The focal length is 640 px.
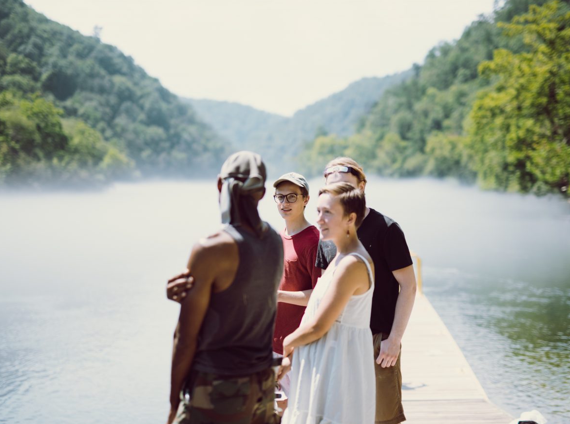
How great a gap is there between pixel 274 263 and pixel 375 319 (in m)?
1.04

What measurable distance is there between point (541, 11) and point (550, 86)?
4.54 meters

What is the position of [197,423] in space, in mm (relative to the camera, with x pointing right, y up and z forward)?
(-280, -678, 2034)

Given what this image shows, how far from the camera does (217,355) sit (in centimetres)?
205

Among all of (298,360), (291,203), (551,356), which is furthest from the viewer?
(551,356)

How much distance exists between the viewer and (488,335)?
11889mm

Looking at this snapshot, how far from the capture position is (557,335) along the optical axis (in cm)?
1176

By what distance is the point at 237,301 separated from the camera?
205 cm

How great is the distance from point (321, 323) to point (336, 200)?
19.0 inches

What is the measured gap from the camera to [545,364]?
9770mm

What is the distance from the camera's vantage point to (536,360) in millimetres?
10005

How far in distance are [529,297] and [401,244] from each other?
14138 millimetres

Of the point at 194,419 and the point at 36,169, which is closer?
the point at 194,419

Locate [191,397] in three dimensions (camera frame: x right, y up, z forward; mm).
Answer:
(-301, -596, 2041)

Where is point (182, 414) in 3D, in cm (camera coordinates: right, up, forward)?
(-33, -66, 206)

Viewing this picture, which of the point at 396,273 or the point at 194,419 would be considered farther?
the point at 396,273

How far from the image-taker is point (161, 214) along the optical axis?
2619 inches

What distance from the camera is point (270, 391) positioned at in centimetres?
223

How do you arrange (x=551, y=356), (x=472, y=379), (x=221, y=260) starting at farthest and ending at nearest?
(x=551, y=356), (x=472, y=379), (x=221, y=260)

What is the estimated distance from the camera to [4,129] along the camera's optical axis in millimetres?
67119

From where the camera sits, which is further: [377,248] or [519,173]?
[519,173]

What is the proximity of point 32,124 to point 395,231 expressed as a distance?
74.0m

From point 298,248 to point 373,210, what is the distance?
1.44 feet
